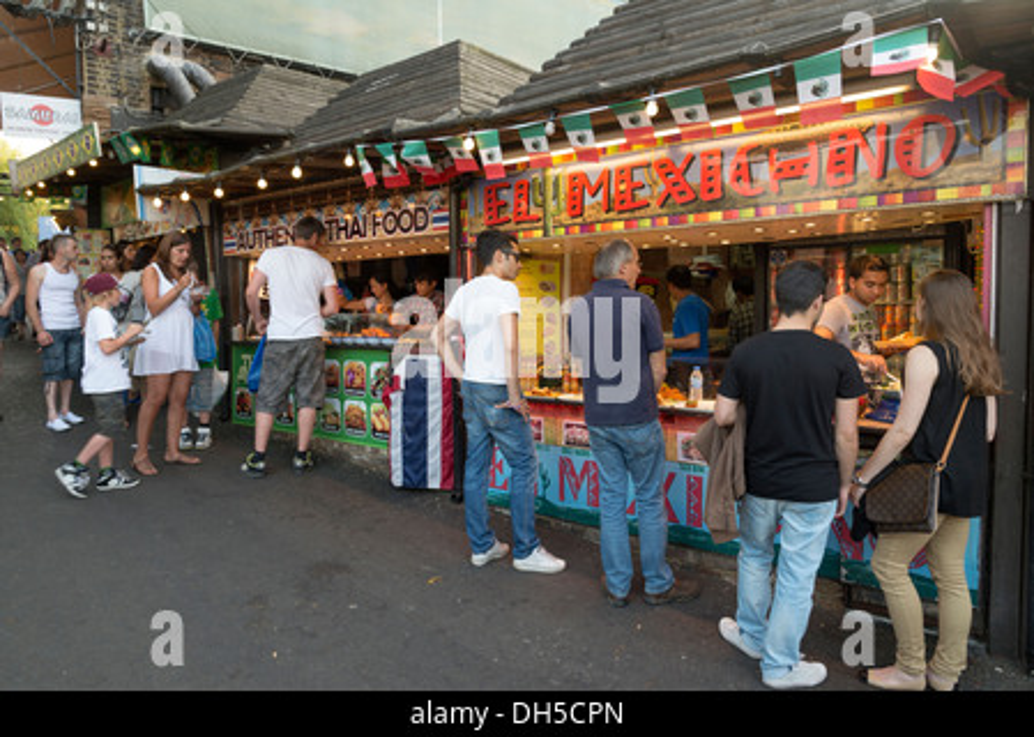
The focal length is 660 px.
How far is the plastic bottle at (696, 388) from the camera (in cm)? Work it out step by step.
Opposite edges: (697, 365), (694, 407)
Actual size: about 31.0 cm
Apparent size = sqrt((697 - 694)^2 + (407 - 365)^2) = 42 px
Depth = focal length * actual size / apparent size = 660 * 31.0 / 42 = 487.1 cm
